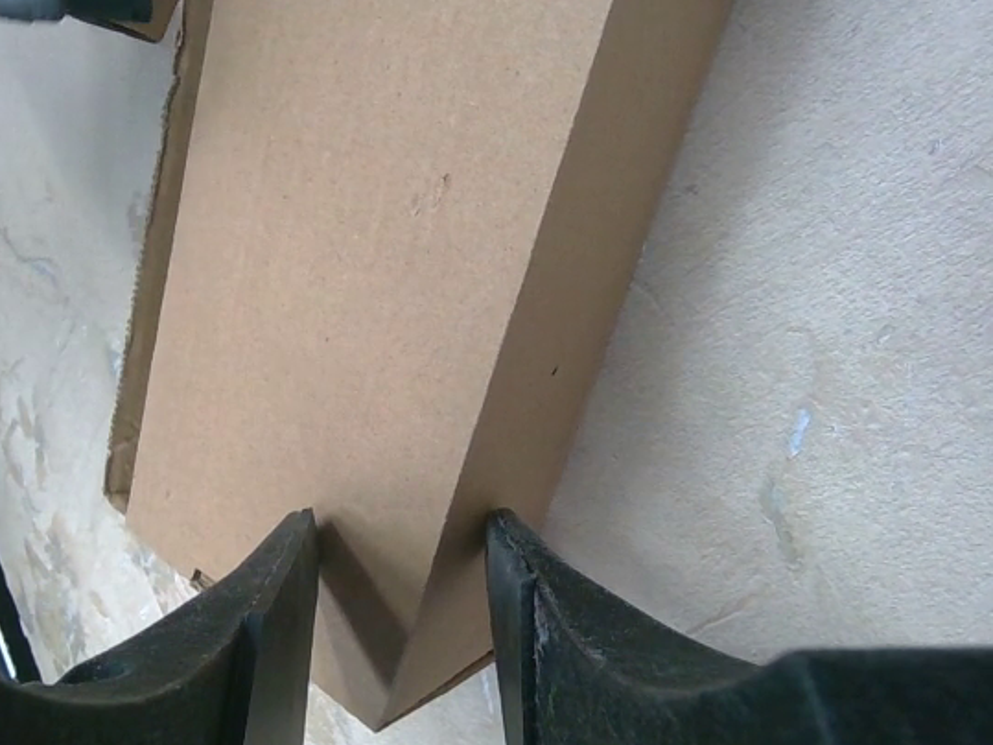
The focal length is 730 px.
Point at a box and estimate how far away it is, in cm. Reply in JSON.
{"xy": [409, 183], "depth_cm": 12.7}
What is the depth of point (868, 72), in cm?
12.9
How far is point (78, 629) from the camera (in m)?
0.308
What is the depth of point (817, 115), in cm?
13.4
